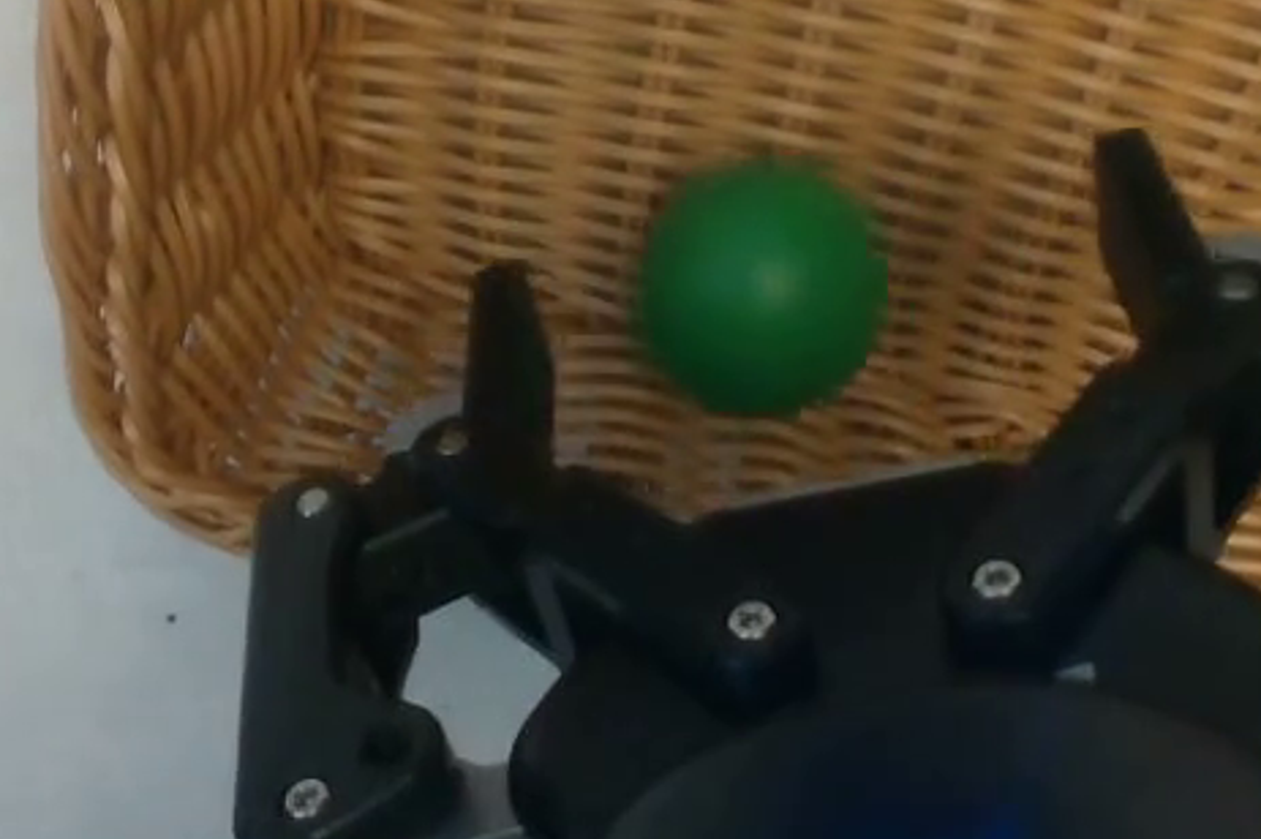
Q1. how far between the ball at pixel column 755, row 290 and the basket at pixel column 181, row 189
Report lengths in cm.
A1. Best guess: 9.6 centimeters.

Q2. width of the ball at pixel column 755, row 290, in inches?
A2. Best guess: 1.7 inches.

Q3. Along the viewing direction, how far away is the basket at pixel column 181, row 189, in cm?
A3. I'd say 26.8 centimeters.

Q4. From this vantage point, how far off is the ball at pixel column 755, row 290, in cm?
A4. I'd estimate 27.9 centimeters.

